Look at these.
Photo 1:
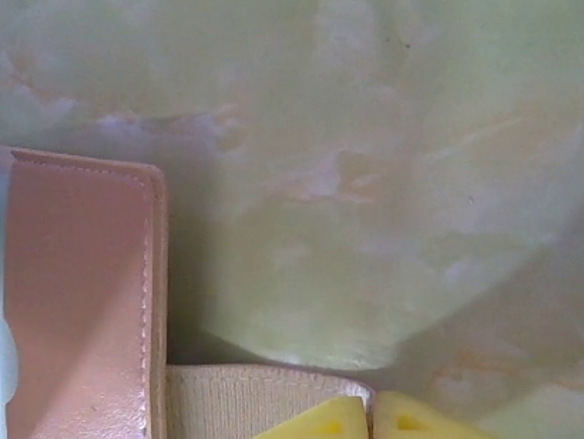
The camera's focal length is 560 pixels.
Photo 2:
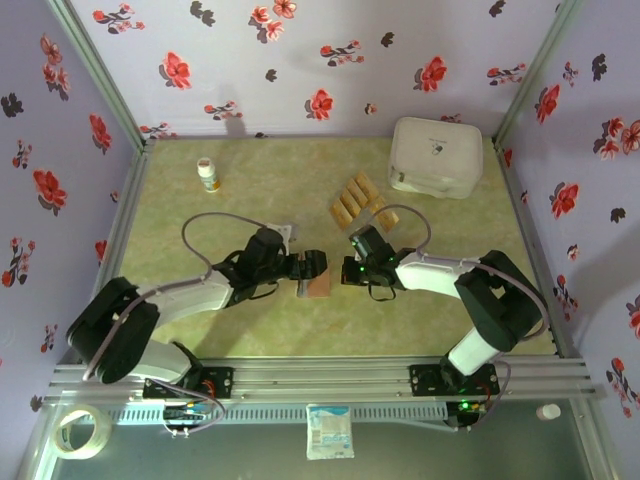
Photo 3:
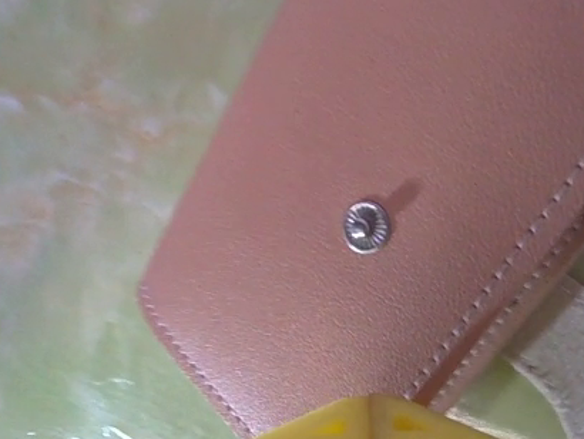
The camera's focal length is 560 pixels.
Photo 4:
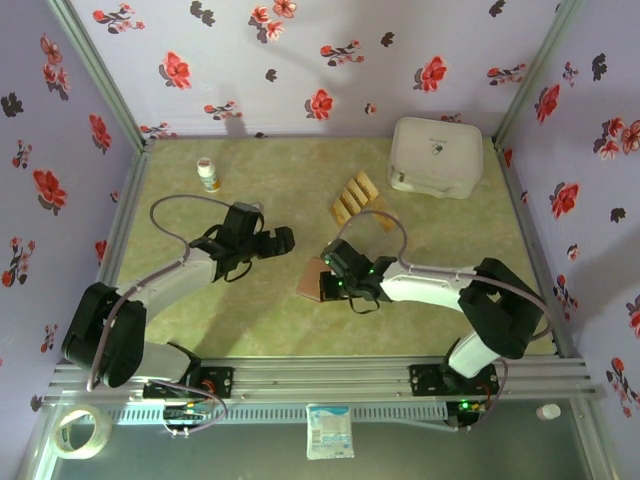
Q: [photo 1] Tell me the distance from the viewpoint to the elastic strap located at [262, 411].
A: 11.3 cm
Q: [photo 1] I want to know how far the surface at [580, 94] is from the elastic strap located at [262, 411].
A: 8.3 cm
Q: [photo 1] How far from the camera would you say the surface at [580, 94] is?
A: 8.0 cm
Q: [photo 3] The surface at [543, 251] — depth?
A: 8.2 cm
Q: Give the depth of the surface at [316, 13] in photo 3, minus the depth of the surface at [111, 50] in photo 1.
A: -2.7 cm
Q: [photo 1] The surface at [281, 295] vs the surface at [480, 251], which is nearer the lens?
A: the surface at [480, 251]
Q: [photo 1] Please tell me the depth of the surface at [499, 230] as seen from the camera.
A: 8.8 cm
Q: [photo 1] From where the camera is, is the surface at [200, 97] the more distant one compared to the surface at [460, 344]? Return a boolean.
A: true
